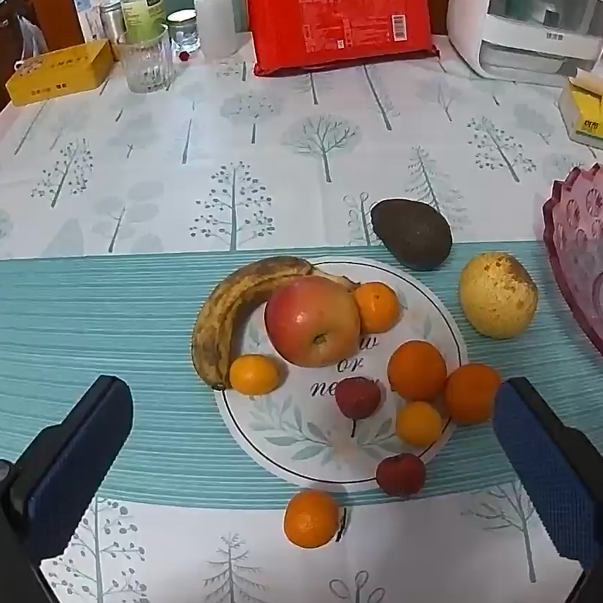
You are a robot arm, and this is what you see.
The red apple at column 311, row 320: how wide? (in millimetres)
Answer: 66 millimetres
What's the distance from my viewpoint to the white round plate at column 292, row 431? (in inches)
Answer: 11.9 inches
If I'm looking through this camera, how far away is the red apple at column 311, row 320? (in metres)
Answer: 0.300 metres
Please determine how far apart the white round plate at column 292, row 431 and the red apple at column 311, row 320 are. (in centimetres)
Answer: 8.6 centimetres
